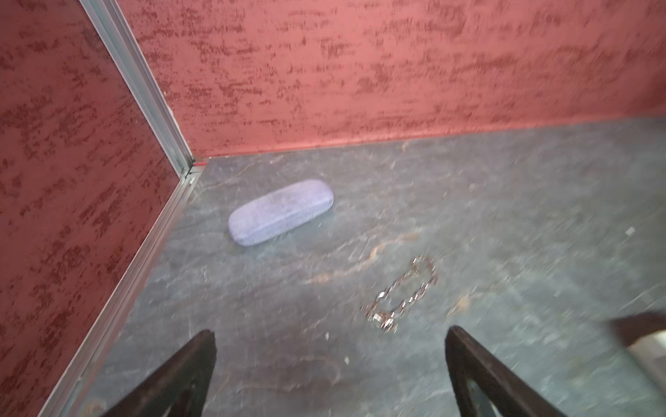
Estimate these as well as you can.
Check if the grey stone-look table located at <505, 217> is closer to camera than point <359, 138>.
yes
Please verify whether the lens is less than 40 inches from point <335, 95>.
yes
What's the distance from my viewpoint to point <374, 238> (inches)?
13.1 inches
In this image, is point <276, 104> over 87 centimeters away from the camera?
no
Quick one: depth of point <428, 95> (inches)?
19.4 inches
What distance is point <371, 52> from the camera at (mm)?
432 millimeters
